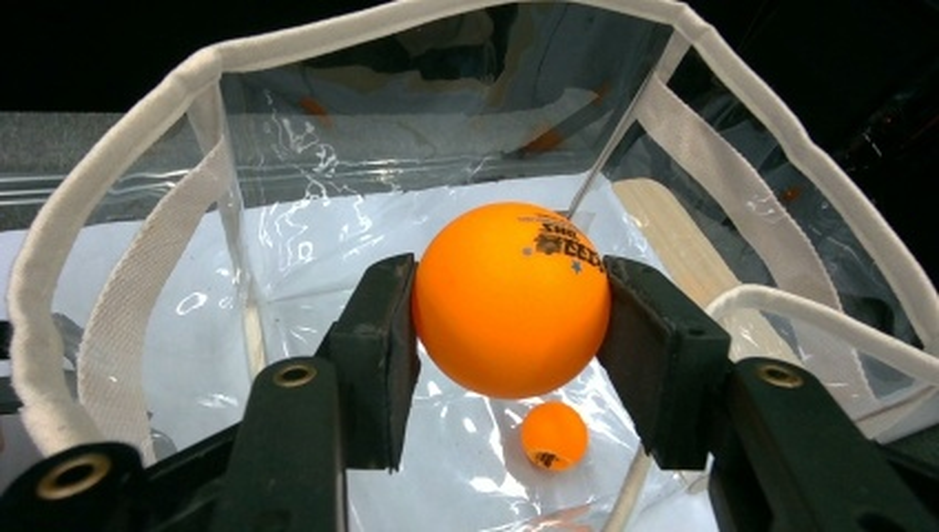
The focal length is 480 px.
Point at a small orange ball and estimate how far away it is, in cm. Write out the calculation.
Pixel: (556, 437)
Opposite edges: (530, 413), (577, 460)
Size in pixels = √((577 - 530)² + (460 - 413)²) = 66 px
True size ≈ 3.7 cm
Distance = focal length · true size / size in pixels = 480 · 3.7 / 66 = 26.9 cm
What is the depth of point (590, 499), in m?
0.297
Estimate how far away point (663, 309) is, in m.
0.076
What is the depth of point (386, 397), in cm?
7.1
